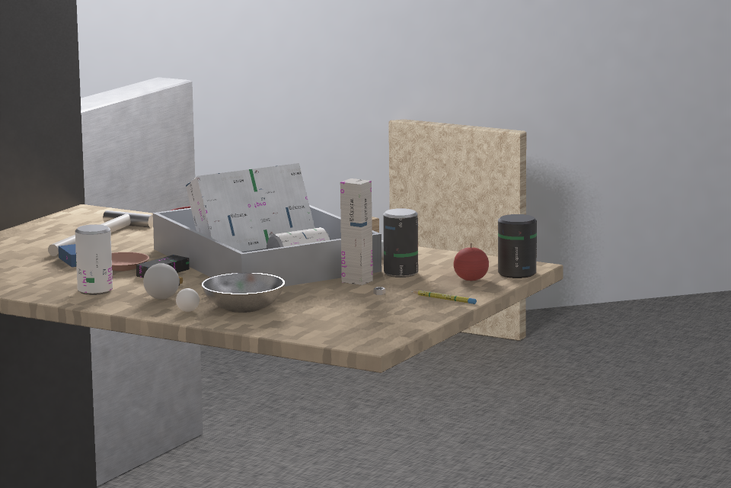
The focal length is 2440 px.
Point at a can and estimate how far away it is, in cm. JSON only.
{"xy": [94, 259], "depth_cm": 454.7}
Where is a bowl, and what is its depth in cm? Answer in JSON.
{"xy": [243, 290], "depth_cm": 451.7}
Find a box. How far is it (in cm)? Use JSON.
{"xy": [250, 205], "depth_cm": 478.1}
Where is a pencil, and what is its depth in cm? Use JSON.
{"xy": [445, 296], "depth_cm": 449.7}
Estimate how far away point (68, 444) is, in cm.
536.7
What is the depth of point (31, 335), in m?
5.21
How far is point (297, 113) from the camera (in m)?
7.31
